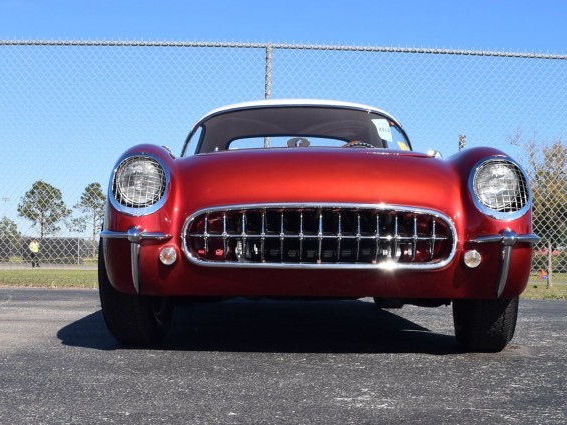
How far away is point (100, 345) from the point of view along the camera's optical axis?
3.21 m

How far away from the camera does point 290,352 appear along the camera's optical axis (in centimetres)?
302

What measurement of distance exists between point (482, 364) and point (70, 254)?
9749 millimetres

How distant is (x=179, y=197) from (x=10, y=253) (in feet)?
26.5

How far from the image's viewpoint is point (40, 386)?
2317 mm

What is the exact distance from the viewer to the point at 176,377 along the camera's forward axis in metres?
2.47

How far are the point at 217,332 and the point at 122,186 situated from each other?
3.53 feet

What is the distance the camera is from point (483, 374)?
256 cm

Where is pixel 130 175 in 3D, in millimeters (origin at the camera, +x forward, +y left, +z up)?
(3010, 618, 150)

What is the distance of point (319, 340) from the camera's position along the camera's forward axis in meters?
3.45

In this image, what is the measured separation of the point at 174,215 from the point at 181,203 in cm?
5

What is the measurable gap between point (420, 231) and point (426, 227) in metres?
0.03

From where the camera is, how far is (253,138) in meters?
4.60

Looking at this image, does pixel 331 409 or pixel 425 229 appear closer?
pixel 331 409

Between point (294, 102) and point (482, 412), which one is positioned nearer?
point (482, 412)

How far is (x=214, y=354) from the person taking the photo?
2.95 m

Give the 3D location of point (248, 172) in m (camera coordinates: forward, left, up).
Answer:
(2.93, 0.14, 0.16)

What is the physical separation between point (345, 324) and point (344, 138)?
115 cm

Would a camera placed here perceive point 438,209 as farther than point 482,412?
Yes

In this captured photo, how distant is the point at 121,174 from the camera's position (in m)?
3.02

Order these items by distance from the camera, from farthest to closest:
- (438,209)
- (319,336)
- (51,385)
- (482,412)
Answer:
(319,336), (438,209), (51,385), (482,412)

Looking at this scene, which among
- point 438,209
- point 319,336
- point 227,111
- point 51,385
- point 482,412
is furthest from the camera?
point 227,111

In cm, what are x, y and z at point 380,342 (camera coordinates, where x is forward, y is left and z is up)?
(342, -45, -61)
